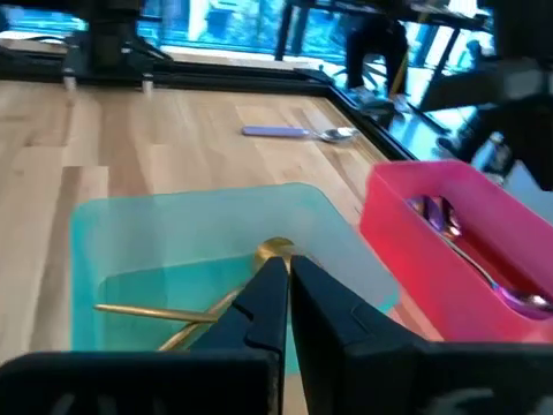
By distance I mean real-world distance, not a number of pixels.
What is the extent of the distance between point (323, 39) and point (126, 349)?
384.1 centimetres

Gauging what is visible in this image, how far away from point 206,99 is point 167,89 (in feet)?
0.213

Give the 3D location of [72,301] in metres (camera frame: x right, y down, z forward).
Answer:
(-0.101, 0.046, 0.178)

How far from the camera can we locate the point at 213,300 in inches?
11.06

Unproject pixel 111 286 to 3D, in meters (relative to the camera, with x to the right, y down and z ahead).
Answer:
(-0.122, 0.058, 0.269)

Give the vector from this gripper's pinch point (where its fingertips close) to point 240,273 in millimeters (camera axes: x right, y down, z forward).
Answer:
(-34, 35, 198)

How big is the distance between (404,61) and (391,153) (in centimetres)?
277.1

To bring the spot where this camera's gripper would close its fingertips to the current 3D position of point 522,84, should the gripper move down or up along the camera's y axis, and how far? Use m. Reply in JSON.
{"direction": "up", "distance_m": 0.090}

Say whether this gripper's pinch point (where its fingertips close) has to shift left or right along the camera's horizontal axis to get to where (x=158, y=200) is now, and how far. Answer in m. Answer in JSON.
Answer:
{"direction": "left", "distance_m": 0.087}

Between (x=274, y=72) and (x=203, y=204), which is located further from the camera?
(x=274, y=72)

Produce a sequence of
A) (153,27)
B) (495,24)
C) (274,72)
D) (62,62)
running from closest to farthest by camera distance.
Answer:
1. (495,24)
2. (62,62)
3. (274,72)
4. (153,27)

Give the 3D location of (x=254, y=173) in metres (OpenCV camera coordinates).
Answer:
(-0.027, -0.039, 0.436)

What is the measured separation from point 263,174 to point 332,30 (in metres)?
3.595

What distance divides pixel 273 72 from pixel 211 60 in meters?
0.117

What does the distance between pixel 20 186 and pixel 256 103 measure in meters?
0.371

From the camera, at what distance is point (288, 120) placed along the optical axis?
575mm

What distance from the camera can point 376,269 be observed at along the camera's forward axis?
0.254 m

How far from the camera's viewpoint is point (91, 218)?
0.786ft

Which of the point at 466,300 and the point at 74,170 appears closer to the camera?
the point at 466,300

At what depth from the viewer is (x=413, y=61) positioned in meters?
3.932

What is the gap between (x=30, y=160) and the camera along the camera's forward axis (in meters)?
0.368

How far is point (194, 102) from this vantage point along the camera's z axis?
558 millimetres

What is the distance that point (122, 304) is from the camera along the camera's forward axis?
0.784 ft

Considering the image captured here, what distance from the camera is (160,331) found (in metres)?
0.251

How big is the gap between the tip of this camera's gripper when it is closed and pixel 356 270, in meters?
0.171

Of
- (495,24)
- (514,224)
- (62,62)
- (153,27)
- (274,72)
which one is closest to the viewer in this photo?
(495,24)
